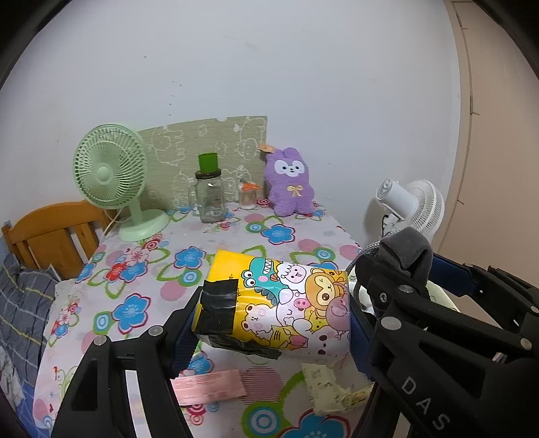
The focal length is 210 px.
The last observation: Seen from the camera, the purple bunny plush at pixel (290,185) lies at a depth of 58 cm.
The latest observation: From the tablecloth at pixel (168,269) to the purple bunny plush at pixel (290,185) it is 39 cm.
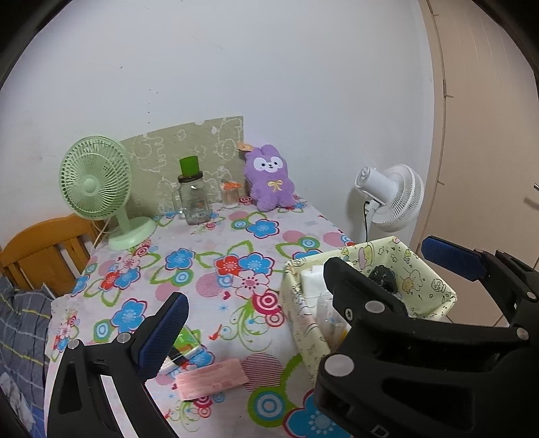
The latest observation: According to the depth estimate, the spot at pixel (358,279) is 8 cm from the camera.
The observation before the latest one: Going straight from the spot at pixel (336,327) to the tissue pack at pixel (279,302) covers 3 cm.
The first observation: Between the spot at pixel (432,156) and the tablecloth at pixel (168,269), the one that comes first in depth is the tablecloth at pixel (168,269).
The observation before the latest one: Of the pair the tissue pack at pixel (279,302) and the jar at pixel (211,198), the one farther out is the jar.
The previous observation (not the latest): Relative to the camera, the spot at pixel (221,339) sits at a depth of 8 cm.
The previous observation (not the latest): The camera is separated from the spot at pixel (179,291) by 35 cm.
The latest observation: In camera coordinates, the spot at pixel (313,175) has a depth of 78 cm.
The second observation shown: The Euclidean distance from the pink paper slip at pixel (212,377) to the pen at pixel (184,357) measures 5 cm.
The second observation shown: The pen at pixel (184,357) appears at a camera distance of 23 cm.
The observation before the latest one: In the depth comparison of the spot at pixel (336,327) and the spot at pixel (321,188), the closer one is the spot at pixel (336,327).
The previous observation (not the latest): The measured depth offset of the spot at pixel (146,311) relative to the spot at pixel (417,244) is 21 cm.
